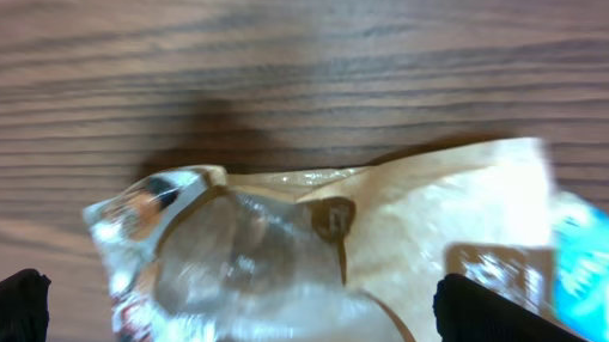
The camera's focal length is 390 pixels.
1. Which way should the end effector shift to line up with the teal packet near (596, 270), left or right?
Right, that's it.
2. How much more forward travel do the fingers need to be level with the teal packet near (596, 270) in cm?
Looks like 6.3 cm.
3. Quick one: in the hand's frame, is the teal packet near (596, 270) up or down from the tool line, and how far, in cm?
It's 4.9 cm down.
